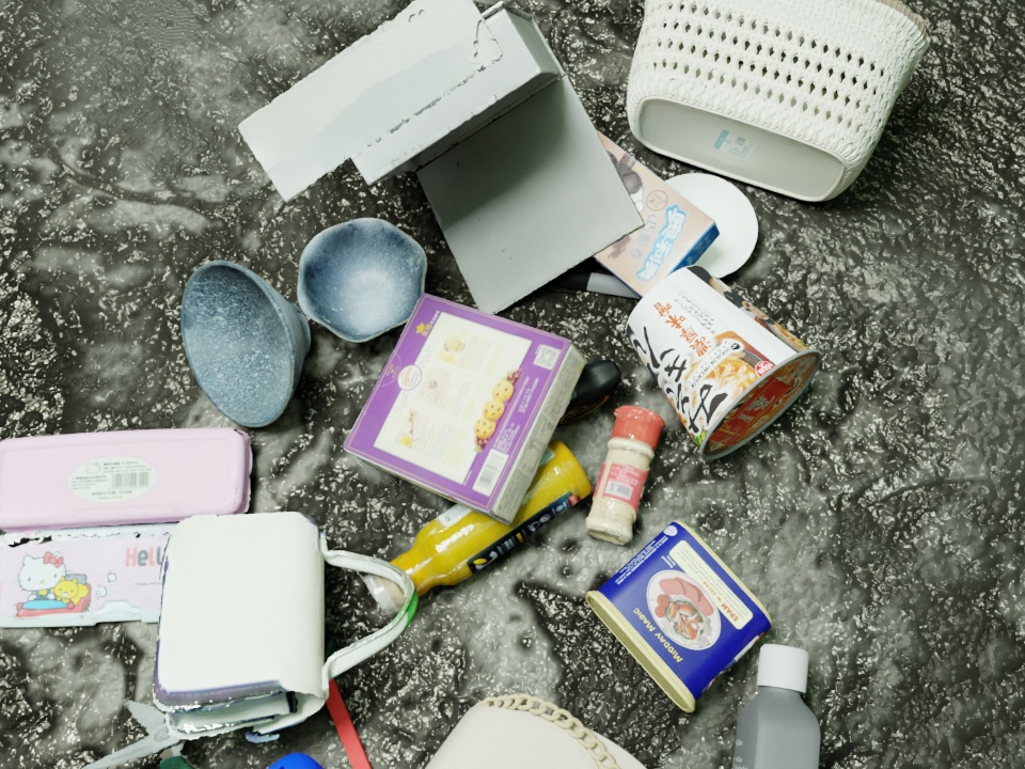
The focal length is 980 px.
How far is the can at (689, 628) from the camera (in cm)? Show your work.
Opposite edges: (629, 559), (728, 668)
Actual size ≈ 11.4 cm
Size in pixels = √((728 − 629)² + (668 − 559)²) = 147 px
Distance = focal length × actual size ÷ size in pixels = 980 × 11.4 ÷ 147 = 76.0 cm
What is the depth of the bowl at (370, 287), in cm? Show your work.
Opposite edges: (297, 279), (425, 279)
Actual size ≈ 10.8 cm
Size in pixels = 425 − 297 = 128 px
Distance = focal length × actual size ÷ size in pixels = 980 × 10.8 ÷ 128 = 82.7 cm
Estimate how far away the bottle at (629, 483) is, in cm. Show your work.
Opposite edges: (641, 407), (603, 540)
Actual size ≈ 11.3 cm
Size in pixels = √((641 − 603)² + (540 − 407)²) = 138 px
Distance = focal length × actual size ÷ size in pixels = 980 × 11.3 ÷ 138 = 80.2 cm
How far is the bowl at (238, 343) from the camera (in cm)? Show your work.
Opposite edges: (243, 266), (244, 427)
Actual size ≈ 13.1 cm
Size in pixels = √((244 − 243)² + (427 − 266)²) = 161 px
Distance = focal length × actual size ÷ size in pixels = 980 × 13.1 ÷ 161 = 79.7 cm
